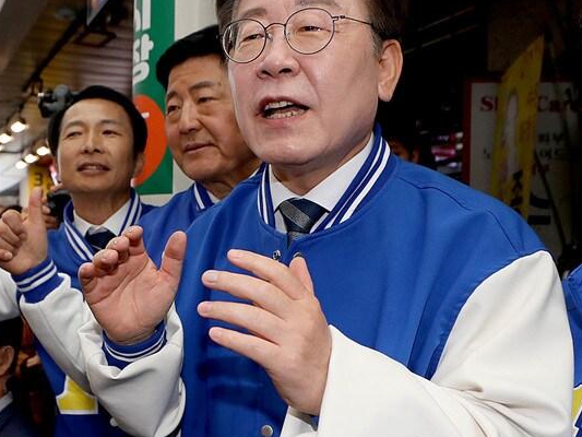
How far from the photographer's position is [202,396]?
1318mm

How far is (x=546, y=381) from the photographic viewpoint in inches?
39.6

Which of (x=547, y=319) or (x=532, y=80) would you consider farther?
(x=532, y=80)

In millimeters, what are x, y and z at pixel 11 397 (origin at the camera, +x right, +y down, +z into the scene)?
(-917, 588, 2474)

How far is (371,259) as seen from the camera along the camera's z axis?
120 centimetres

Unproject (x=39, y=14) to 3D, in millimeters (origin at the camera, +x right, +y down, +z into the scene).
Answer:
(-2508, -2042, 7832)

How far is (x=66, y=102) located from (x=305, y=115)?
1574mm

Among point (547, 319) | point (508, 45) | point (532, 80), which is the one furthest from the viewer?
point (508, 45)

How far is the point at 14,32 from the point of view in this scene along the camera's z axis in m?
8.31

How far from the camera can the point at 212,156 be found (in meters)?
2.24

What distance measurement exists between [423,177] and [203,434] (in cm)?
54

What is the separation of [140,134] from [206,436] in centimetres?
144

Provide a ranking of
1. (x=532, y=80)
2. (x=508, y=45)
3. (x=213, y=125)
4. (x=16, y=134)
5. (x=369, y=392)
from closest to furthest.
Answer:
(x=369, y=392), (x=213, y=125), (x=532, y=80), (x=508, y=45), (x=16, y=134)

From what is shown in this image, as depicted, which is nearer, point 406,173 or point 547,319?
point 547,319

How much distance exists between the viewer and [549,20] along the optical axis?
629 cm

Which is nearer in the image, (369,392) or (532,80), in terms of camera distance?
(369,392)

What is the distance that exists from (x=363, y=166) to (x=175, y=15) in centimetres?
229

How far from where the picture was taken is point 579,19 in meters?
1.47

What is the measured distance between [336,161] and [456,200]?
0.60 ft

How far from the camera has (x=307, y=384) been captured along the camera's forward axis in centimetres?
90

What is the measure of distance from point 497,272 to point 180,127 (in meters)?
1.35

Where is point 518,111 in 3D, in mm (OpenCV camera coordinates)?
(1104, -520, 4439)

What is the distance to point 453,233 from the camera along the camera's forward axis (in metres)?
1.16
